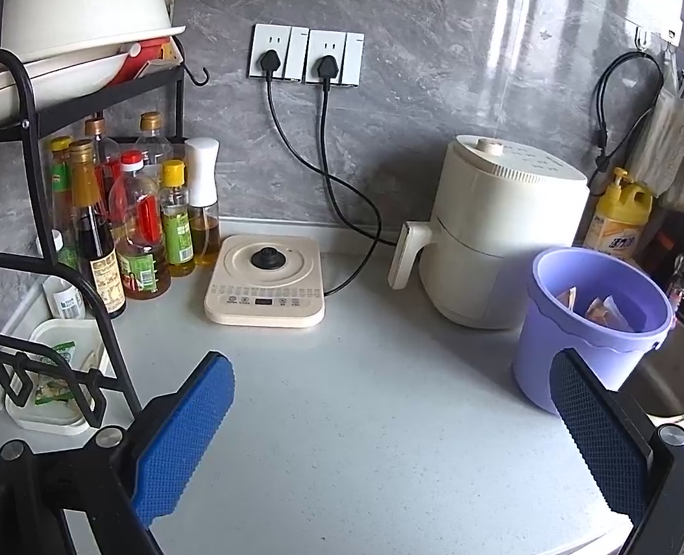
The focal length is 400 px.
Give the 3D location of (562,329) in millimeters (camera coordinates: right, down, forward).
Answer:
(228, 59, 371)

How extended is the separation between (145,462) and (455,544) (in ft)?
1.157

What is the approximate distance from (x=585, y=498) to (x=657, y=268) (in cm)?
67.6

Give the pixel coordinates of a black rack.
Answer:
[34, 190]

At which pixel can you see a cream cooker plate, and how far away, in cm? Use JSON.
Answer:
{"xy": [264, 282], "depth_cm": 59.4}

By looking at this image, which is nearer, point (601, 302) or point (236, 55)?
point (601, 302)

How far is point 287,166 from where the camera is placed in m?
0.659

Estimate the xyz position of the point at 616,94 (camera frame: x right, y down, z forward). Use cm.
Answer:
(54.3, -36.1, 59.7)

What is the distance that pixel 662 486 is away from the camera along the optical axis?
1.91 inches

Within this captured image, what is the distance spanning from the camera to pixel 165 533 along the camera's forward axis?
11.37 inches

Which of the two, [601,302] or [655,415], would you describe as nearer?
[601,302]

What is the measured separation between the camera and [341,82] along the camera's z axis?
574 mm

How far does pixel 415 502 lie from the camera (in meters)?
0.350

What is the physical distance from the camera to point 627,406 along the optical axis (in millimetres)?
74

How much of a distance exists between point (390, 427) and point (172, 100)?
1.909 feet

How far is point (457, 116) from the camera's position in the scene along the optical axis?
0.626 m

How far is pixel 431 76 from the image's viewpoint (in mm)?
584

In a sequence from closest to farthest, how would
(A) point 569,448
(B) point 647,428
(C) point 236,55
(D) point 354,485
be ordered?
1. (B) point 647,428
2. (D) point 354,485
3. (A) point 569,448
4. (C) point 236,55

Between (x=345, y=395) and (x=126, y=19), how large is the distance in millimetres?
447
